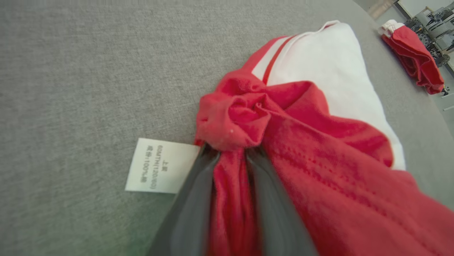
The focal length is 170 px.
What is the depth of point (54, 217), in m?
0.067
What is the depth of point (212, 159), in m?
0.078
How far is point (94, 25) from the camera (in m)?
0.106
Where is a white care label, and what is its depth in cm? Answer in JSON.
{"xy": [160, 165], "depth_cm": 9.0}
